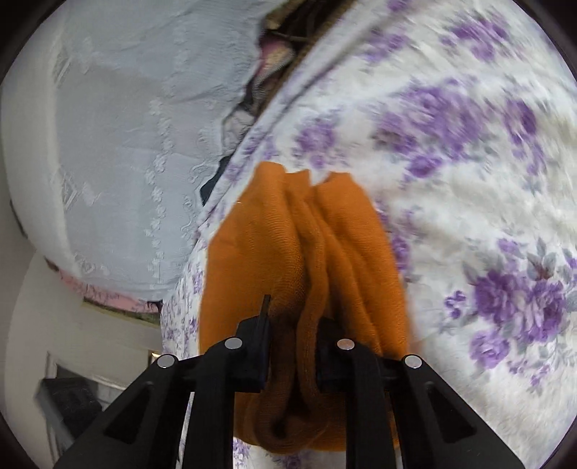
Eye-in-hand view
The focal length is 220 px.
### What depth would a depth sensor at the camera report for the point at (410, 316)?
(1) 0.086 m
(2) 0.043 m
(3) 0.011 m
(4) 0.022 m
(1) 0.086 m

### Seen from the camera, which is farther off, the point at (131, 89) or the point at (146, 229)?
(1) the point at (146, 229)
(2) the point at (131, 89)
(1) the point at (146, 229)

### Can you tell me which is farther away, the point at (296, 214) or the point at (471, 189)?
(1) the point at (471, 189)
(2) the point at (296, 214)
(2) the point at (296, 214)

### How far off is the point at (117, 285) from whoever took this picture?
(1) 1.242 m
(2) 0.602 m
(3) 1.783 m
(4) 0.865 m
(4) 0.865 m

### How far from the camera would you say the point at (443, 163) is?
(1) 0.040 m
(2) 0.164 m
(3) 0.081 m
(3) 0.081 m

